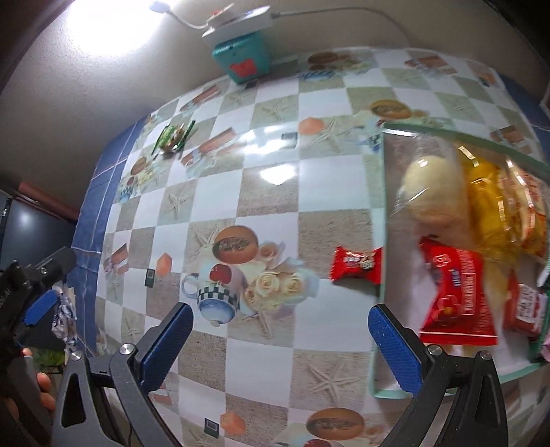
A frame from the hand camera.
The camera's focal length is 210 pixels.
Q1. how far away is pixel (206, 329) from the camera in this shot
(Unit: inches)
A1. 7.7 inches

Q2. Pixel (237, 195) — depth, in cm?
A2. 22.4 centimeters

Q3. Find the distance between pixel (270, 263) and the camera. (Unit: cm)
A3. 19.1 centimeters

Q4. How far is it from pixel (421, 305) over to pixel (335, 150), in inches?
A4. 6.6 inches

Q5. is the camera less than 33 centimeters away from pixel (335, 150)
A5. yep

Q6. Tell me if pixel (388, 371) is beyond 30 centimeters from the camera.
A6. nope

